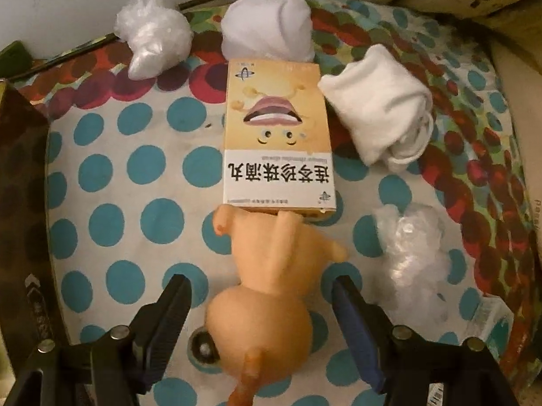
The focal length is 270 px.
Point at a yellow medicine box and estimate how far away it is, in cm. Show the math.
Position in the image: (276, 136)
Endpoints: (224, 133), (329, 137)
Span in the image = sqrt((329 - 224)^2 + (137 - 133)^2) = 105 px
Physical span: about 4.9 cm
Depth = focal length * physical span / span in the image = 270 * 4.9 / 105 = 12.6 cm
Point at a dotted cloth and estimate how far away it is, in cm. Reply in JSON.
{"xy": [124, 175], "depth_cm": 13.9}
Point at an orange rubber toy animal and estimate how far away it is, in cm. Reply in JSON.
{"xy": [265, 298], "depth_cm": 9.0}
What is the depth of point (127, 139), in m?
0.144
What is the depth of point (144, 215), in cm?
13.5
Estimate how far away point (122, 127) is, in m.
0.146
